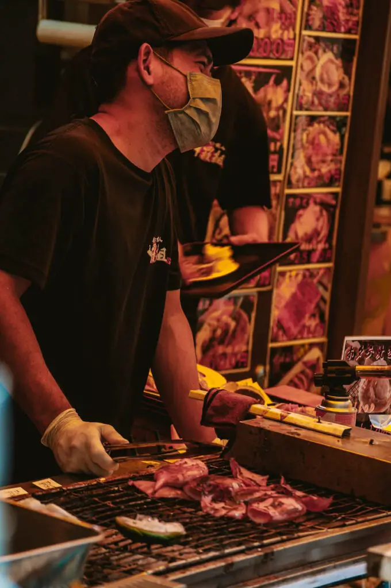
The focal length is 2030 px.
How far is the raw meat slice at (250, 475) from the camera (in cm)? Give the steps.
Edges: (229, 466), (266, 485)
Actual size ≈ 6.3 cm
Size in the image = √((266 − 229)² + (485 − 466)²) = 42 px
Distance = focal length × actual size ÷ size in the image = 2030 × 6.3 ÷ 42 = 304.5 cm
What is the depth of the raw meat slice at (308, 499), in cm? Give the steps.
Edges: (279, 483), (330, 504)
Actual size ≈ 8.1 cm
Size in the image = √((330 − 279)² + (504 − 483)²) = 55 px
Distance = focal length × actual size ÷ size in the image = 2030 × 8.1 ÷ 55 = 299.0 cm
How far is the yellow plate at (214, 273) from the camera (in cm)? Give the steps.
Edges: (188, 283), (239, 265)
Actual size ≈ 10.1 cm
Size in the image = √((239 − 188)² + (283 − 265)²) = 54 px
Distance = focal length × actual size ÷ size in the image = 2030 × 10.1 ÷ 54 = 379.7 cm
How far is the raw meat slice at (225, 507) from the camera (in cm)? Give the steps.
Edges: (200, 502), (246, 512)
Actual size ≈ 6.9 cm
Size in the image = √((246 − 200)² + (512 − 502)²) = 47 px
Distance = focal length × actual size ÷ size in the image = 2030 × 6.9 ÷ 47 = 298.0 cm
